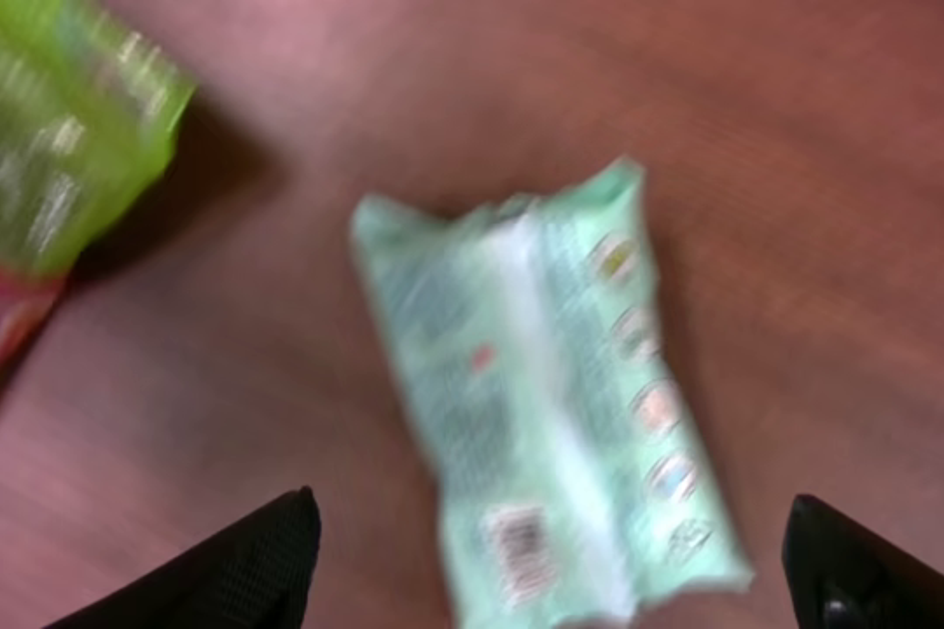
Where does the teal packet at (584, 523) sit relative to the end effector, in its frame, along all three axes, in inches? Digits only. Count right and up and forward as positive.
[0.3, -1.6, 1.6]
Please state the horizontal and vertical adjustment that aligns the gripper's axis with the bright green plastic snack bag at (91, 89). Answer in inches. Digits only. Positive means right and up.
[-5.0, 2.5]
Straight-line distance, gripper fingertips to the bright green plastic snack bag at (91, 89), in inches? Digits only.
6.7
